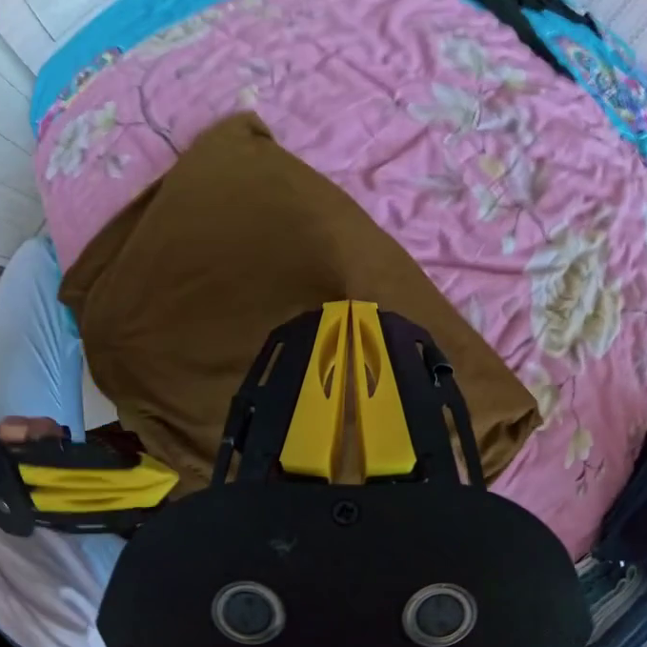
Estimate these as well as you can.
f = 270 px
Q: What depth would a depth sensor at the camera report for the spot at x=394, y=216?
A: roughly 214 mm
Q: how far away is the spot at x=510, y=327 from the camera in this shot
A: roughly 207 mm
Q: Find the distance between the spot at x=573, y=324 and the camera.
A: roughly 201 mm
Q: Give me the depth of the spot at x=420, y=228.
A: roughly 214 mm
